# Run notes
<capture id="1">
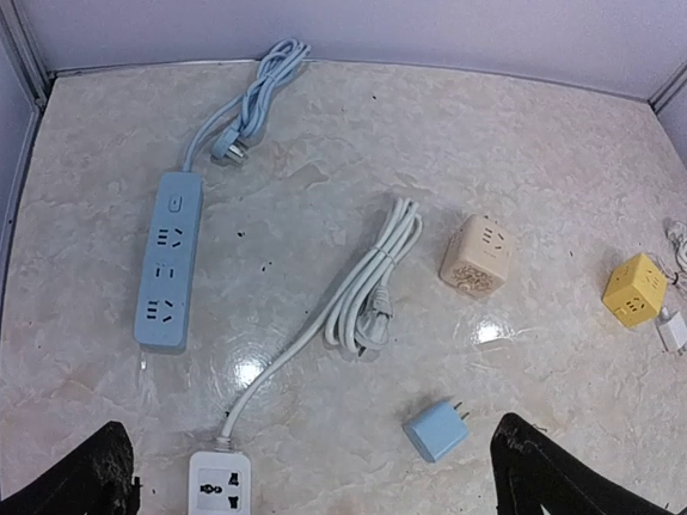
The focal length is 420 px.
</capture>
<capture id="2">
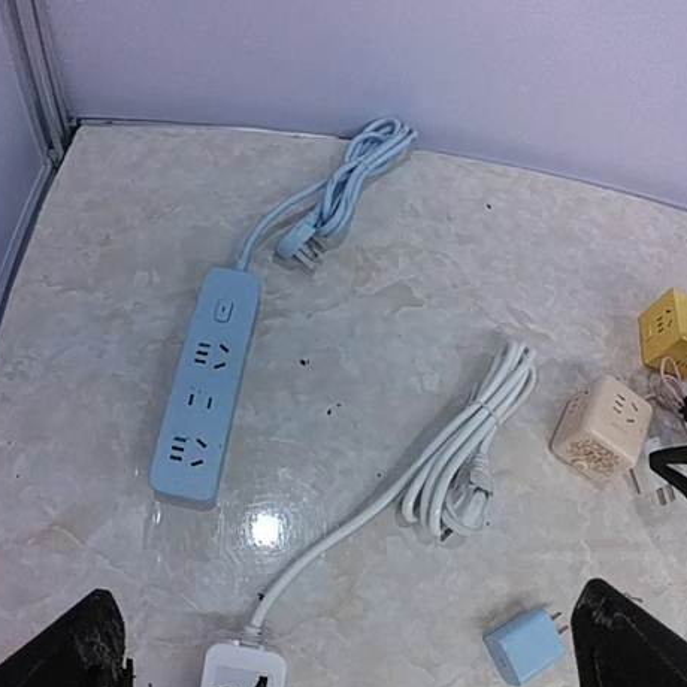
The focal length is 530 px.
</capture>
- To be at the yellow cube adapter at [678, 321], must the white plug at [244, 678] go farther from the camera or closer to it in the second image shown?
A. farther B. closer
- A. farther
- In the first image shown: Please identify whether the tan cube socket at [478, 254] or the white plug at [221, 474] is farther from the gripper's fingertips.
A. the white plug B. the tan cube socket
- B. the tan cube socket
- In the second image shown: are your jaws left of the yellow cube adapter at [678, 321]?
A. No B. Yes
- B. Yes
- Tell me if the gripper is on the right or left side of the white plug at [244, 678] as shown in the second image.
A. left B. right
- B. right
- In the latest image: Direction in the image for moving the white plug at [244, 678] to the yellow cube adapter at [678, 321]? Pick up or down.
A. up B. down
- A. up
